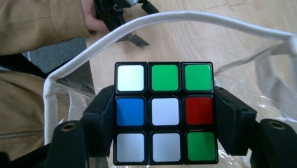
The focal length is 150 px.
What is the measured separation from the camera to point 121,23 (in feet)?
0.93

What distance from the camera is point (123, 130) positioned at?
0.280 feet

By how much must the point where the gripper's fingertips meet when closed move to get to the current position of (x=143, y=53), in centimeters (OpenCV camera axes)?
(-1.9, -7.5, 23.2)

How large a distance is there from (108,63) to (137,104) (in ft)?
0.90

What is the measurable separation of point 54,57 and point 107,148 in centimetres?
111.0

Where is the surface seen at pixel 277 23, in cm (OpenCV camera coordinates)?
(30.0, -14.0, 35.0)

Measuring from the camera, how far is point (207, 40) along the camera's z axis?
1.138ft

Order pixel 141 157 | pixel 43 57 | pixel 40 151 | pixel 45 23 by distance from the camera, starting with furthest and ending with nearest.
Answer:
pixel 43 57 > pixel 45 23 > pixel 141 157 > pixel 40 151

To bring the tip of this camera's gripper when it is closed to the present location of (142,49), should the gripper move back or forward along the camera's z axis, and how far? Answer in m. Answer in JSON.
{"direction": "forward", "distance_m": 0.234}

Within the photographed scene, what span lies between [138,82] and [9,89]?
34.3 cm

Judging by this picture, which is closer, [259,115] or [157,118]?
[157,118]

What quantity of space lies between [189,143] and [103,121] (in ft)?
0.16

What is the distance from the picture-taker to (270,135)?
5.8 centimetres

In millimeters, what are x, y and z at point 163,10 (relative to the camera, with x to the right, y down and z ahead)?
(36, -176, 361)

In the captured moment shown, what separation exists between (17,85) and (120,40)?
9.75 inches

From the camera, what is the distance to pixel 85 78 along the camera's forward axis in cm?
39.6

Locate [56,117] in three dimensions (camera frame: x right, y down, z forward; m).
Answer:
(-0.075, 0.027, 0.123)

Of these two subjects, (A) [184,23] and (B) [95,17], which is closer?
(B) [95,17]

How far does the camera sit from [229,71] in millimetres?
333

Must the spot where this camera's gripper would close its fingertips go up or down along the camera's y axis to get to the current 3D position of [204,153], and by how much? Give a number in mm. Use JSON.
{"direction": "down", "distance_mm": 32}

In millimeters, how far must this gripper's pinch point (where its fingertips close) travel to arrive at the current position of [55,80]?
87

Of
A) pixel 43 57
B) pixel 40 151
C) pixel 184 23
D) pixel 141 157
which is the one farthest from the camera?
pixel 43 57

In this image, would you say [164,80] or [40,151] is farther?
[164,80]

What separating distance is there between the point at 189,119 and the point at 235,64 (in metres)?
0.31

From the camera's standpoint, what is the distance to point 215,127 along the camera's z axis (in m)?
0.09

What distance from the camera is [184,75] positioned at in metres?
0.09

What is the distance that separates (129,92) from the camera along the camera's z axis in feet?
0.29
